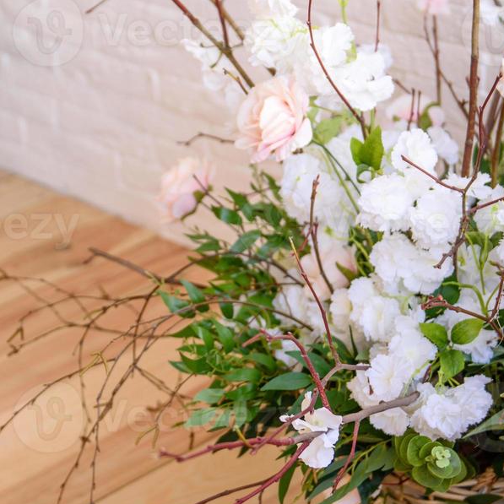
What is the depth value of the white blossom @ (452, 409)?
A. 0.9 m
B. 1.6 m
B.
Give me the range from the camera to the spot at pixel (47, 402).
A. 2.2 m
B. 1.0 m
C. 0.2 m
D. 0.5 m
A.
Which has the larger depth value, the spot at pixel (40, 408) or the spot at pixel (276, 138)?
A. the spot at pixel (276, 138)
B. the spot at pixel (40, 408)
B.
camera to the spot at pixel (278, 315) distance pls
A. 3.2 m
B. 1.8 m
B.
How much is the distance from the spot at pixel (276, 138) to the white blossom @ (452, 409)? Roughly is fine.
0.3 m
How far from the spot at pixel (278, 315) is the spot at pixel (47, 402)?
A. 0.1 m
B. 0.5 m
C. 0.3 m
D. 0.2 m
B.
